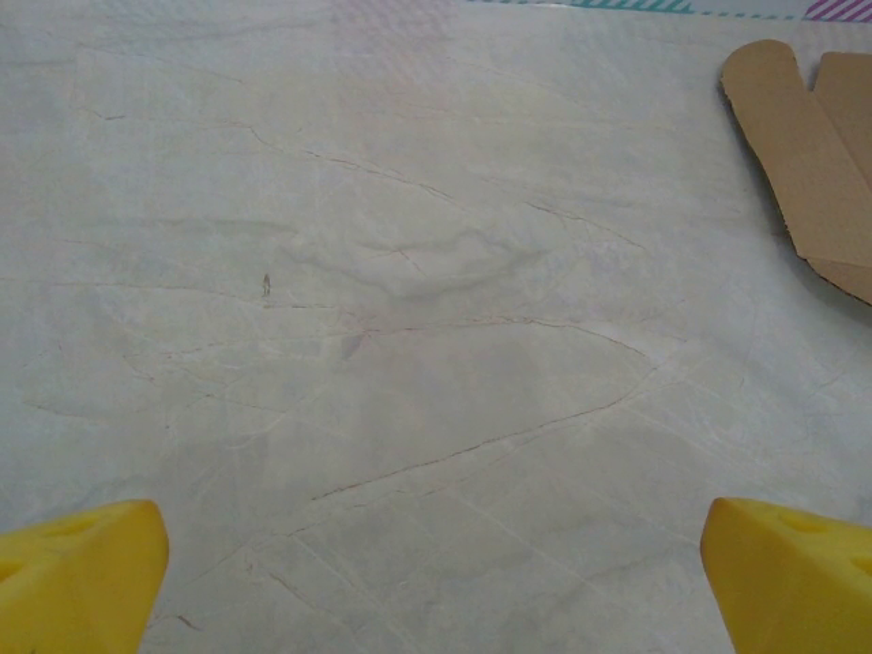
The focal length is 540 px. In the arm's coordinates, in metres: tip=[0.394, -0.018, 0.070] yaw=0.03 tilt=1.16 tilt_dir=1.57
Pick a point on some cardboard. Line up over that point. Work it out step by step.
Cardboard: pixel (810, 136)
Going straight down, the gripper lands at: (417, 606)
Gap right in the image ~ 0.196 m
Gap up in the image ~ 0.212 m
Image right, in the arm's axes = (cos(yaw), sin(yaw)) = (cos(0.03), sin(0.03)) = (1.000, 0.030)
Image up, in the arm's axes = (-sin(yaw), cos(yaw)) = (-0.030, 1.000)
Move = gap right * image right + gap up * image up = 0.196 * (1.000, 0.030) + 0.212 * (-0.030, 1.000) = (0.190, 0.218) m
Target = tip + move = (0.394, -0.018) + (0.190, 0.218) = (0.584, 0.200) m
Distance to move = sqrt(0.190**2 + 0.218**2) = 0.289 m
Lined up before moving (within 0.02 m)? 0.289 >= 0.02, so no
